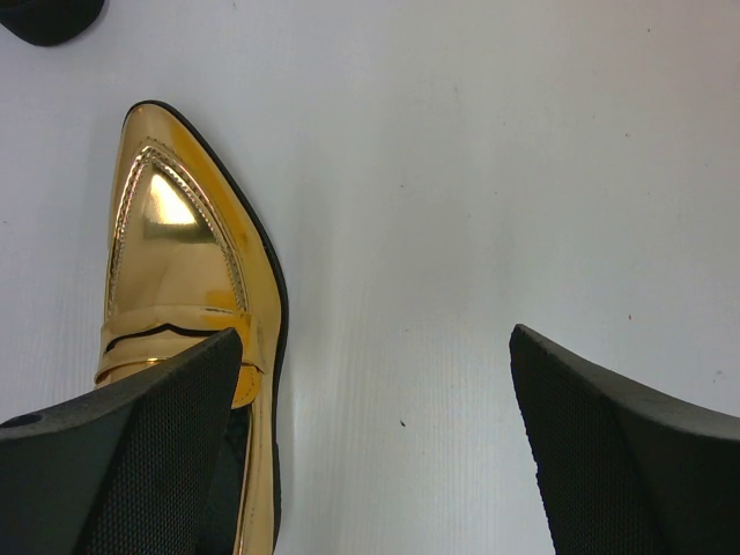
How far do I need to slide sideways to line up with the shiny gold pointed loafer at pixel (x=174, y=266)?
1. 4.3 inches to the left 2. 4.3 inches to the right
1.
How far past the fingertips, in the pointing direction, is the shiny gold pointed loafer at pixel (x=174, y=266)?
1. 1.6 inches 2. 12.6 inches 3. 6.3 inches 4. 3.2 inches
4.
